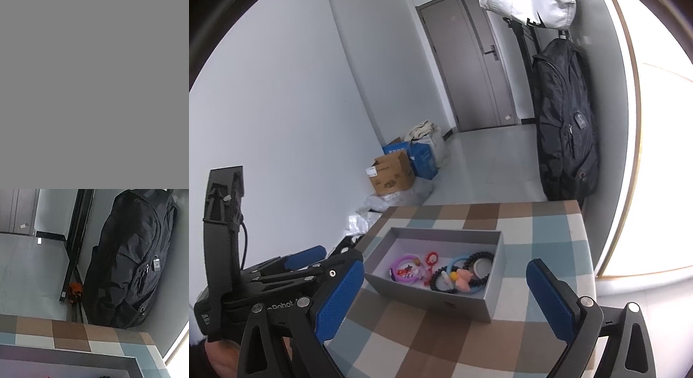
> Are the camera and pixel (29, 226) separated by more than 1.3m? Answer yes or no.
Yes
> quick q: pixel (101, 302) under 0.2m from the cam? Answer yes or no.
No
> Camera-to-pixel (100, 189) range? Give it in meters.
1.25m
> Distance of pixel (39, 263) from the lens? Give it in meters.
1.72m
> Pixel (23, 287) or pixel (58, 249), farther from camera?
Pixel (58, 249)
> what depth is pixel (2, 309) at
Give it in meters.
1.02m
